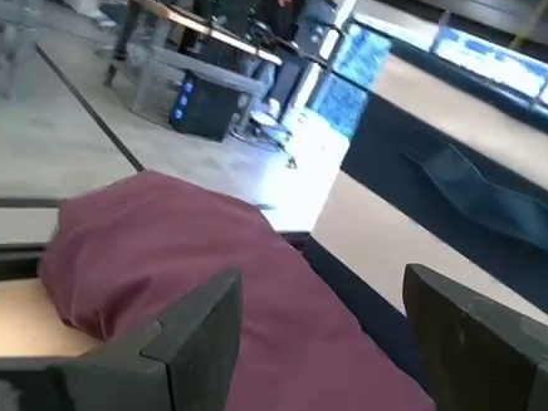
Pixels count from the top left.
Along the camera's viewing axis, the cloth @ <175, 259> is 0.25 meters out.
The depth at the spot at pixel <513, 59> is 4.22 meters.
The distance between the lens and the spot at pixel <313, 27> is 4.52 meters.
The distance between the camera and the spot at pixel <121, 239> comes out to 0.26 meters.
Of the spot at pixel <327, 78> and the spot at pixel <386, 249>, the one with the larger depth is the spot at pixel <327, 78>.
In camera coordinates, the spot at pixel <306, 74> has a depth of 4.78 meters.
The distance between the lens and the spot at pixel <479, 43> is 4.34 meters.
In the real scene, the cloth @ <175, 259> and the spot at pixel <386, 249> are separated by 0.15 meters, point to point.
